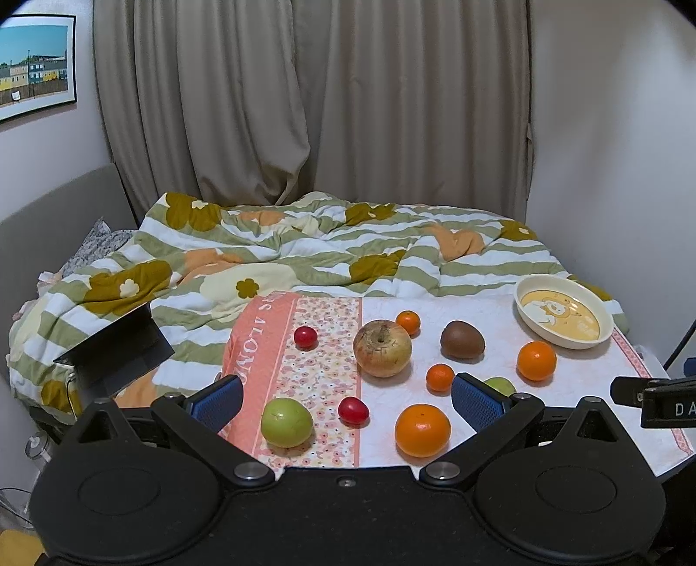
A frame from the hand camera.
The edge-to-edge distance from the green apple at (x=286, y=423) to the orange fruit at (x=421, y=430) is 3.3 in.
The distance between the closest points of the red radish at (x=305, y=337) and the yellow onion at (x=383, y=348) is 2.9 in.
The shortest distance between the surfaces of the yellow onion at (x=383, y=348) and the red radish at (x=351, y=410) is 1.6 in.
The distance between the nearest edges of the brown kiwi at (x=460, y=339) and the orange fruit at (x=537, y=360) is 1.9 in.
